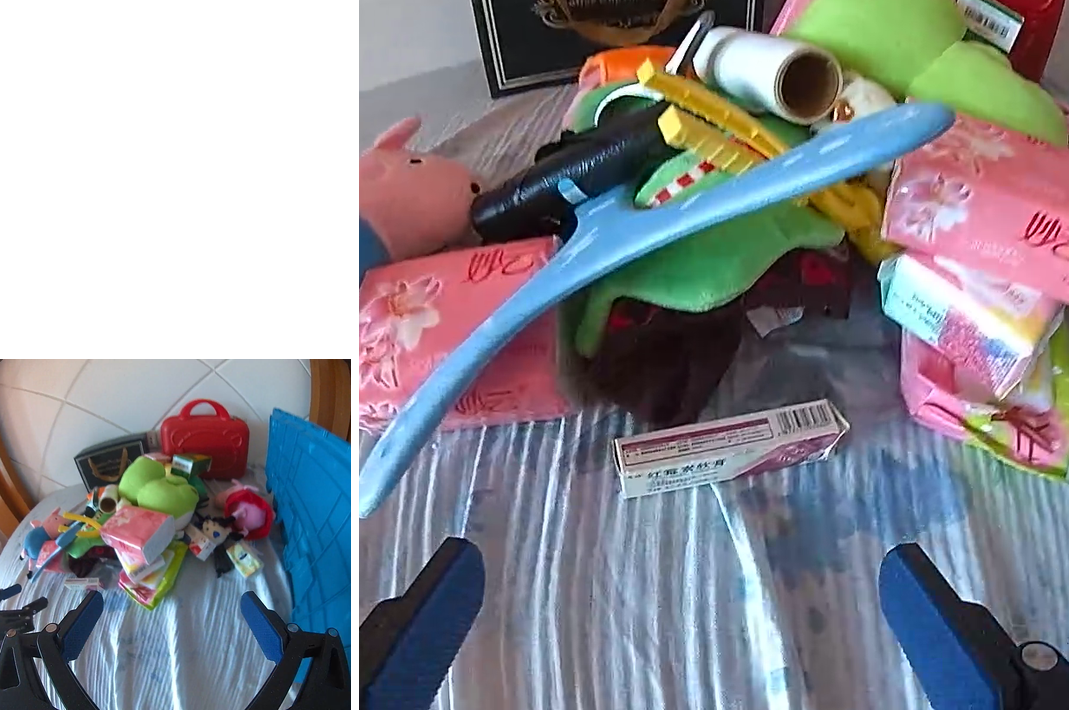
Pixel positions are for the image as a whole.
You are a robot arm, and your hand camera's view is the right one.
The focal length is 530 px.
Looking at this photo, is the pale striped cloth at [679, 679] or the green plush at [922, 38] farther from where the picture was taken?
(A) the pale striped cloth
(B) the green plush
(B) the green plush
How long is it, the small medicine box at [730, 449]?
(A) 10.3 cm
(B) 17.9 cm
(A) 10.3 cm
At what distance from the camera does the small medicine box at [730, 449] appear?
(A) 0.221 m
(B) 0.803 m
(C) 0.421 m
(A) 0.221 m
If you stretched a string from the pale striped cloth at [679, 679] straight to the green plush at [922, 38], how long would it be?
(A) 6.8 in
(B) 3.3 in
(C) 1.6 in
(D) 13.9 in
(D) 13.9 in
